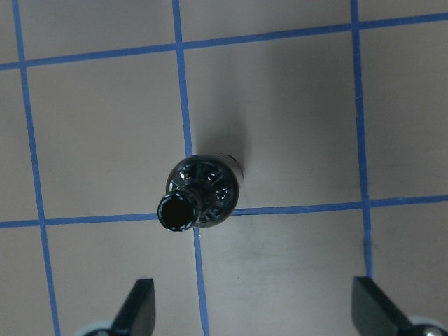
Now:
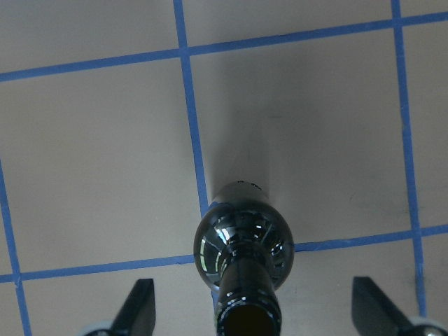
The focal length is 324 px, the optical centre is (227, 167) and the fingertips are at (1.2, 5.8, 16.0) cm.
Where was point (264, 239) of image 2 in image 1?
[214, 183]
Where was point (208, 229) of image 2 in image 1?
[176, 174]
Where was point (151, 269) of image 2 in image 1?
[147, 221]
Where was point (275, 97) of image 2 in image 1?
[251, 86]
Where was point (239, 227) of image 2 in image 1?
[197, 173]
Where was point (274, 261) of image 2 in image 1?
[218, 198]
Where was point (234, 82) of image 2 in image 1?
[219, 72]
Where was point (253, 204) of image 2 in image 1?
[214, 160]
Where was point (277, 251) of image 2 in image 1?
[223, 194]
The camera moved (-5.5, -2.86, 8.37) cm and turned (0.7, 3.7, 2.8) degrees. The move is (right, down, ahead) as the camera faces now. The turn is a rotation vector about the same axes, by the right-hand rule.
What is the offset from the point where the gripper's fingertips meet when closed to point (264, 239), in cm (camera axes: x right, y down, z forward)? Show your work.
Match in image 1: (214, 183)
Lens distortion: small
Without the rotation = (214, 183) rotated by (-0.7, -3.7, -2.8) degrees = (194, 188)
Disparity in x = 194 - 264 = -70 px
Pixels from centre = 194 - 227 = -33 px
Depth = (focal length * move right - pixels from centre * move ahead) / disparity = (324 * (-5.5) - (-33) * 8.37) / (-70) = (-1782 - (-276.21)) / (-70) = -1505.79 / (-70) = 21.5 cm
Right of the camera = (x - centre x) * depth / focal length = (264 - 227) * 21.5 / 324 = 2.5 cm
Down from the camera = (y - centre y) * depth / focal length = (239 - 167) * 21.5 / 324 = 4.8 cm
Offset = (right, down, depth) - fingertips = (2.5, 4.8, 21.5) - (1.2, 5.8, 16.0) = (1.3, -1.0, 5.5) cm
Between the fingers? no
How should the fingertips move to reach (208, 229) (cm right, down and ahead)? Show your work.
Match in image 1: (176, 174)
Lens distortion: small
Without the rotation = (176, 174) rotated by (-0.7, -3.7, -2.8) degrees = (155, 181)
Disparity in x = 155 - 208 = -53 px
Pixels from centre = 155 - 227 = -72 px
Depth = (focal length * move right - pixels from centre * move ahead) / disparity = (324 * (-5.5) - (-72) * 8.37) / (-53) = (-1782 - (-602.64)) / (-53) = -1179.36 / (-53) = 22.3 cm
Right of the camera = (x - centre x) * depth / focal length = (208 - 227) * 22.3 / 324 = -1.3 cm
Down from the camera = (y - centre y) * depth / focal length = (229 - 167) * 22.3 / 324 = 4.3 cm
Offset = (right, down, depth) - fingertips = (-1.3, 4.3, 22.3) - (1.2, 5.8, 16.0) = (-2.5, -1.5, 6.3) cm
Between the fingers? no
